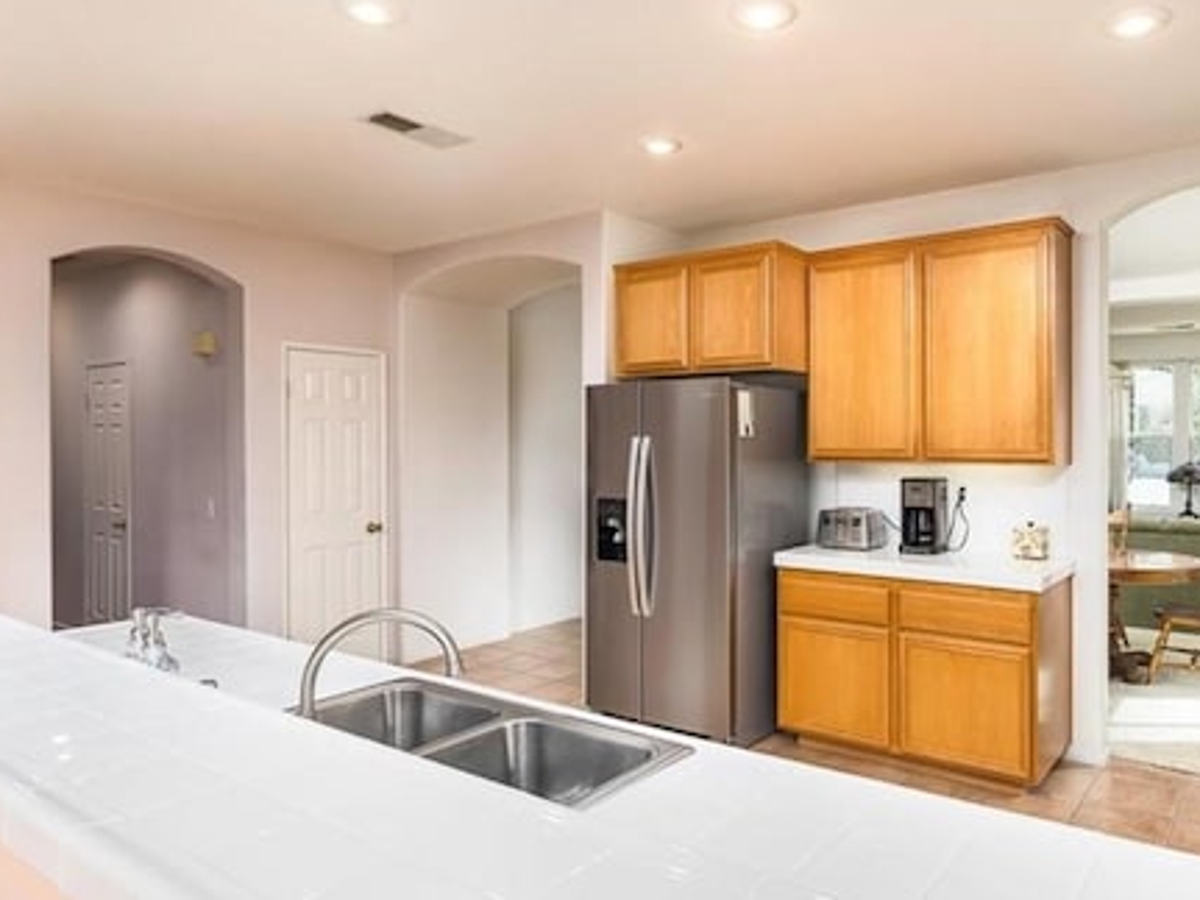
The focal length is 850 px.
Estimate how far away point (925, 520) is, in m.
3.93
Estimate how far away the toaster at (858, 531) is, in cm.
406.2
